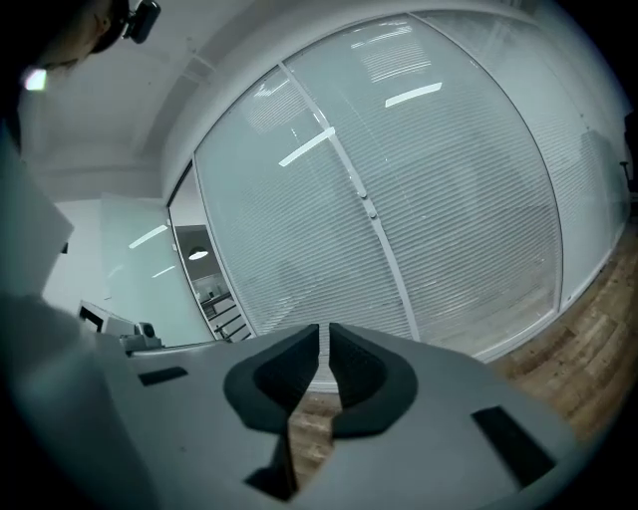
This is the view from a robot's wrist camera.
How much distance separates the camera from pixel (x=240, y=235)?
A) 211 centimeters
B) 48 centimeters
C) 101 centimeters
D) 443 centimeters
Answer: C
Pixel (x=280, y=301) closer than 200 centimeters to the lens?
A) Yes
B) No
Answer: A
nearer the camera? pixel (x=354, y=123) or pixel (x=285, y=302)
A) pixel (x=354, y=123)
B) pixel (x=285, y=302)
Answer: A
Work out how far pixel (x=270, y=119) is from pixel (x=400, y=164).
A) 87 centimeters
B) 161 centimeters
C) 296 centimeters
Answer: A
